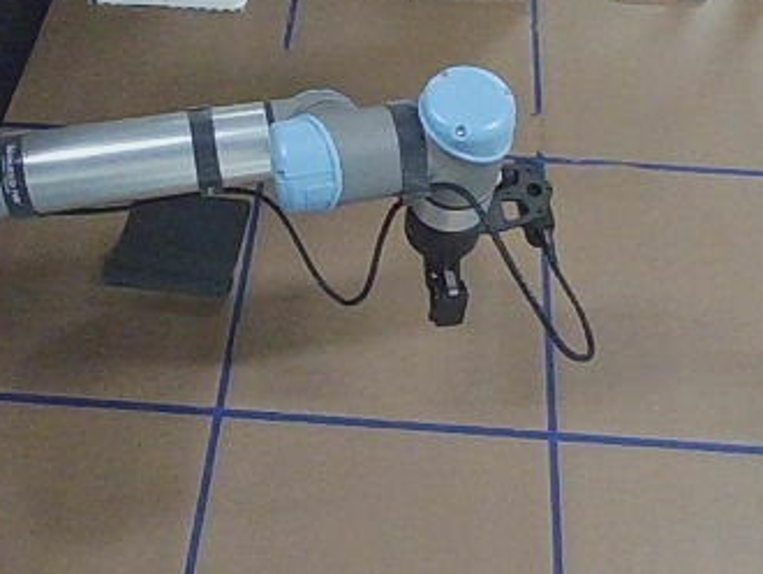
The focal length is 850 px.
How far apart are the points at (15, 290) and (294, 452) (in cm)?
43.3
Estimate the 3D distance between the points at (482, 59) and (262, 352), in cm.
58.4
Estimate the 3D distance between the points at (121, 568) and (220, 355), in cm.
25.7
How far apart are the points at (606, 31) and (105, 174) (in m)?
0.915
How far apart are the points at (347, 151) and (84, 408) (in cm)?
58.4
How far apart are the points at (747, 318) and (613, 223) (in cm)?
20.7
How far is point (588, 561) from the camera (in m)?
0.929
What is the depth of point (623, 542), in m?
0.939
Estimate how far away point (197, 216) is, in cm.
118.6
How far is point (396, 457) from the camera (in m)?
0.992
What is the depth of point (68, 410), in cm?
102.6
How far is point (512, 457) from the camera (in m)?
0.990
